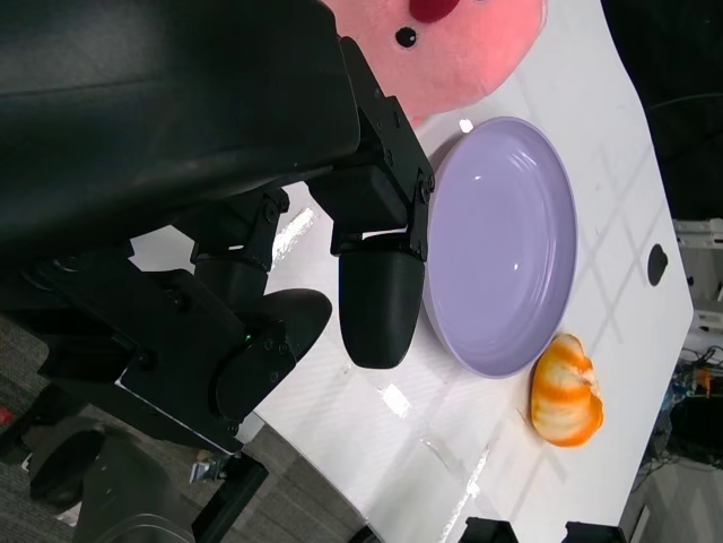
I'd like the distance from the camera to pixel (346, 514). No need to be exact. -> It's about 1130 millimeters away.
Is pixel (419, 517) less than 500 millimeters from the camera? -> yes
Pixel (185, 239) is how far from the camera? No need to be exact. -> I'd estimate 213 millimeters.
How much distance separates the camera from pixel (404, 207)? No need to be exact. -> Approximately 129 millimeters.
distance from camera to pixel (208, 301)? No need to be exact. -> Pixel (208, 301) sits about 89 millimeters away.
What depth does the camera see pixel (515, 222) at? No need to be exact. -> That's 387 millimeters.
Guess how far pixel (607, 338) is from the lens. No need to be exact. -> It's roughly 537 millimeters from the lens.
Estimate the true distance between pixel (404, 207) and pixel (346, 514). No need to be exact. -> Just about 1187 millimeters.
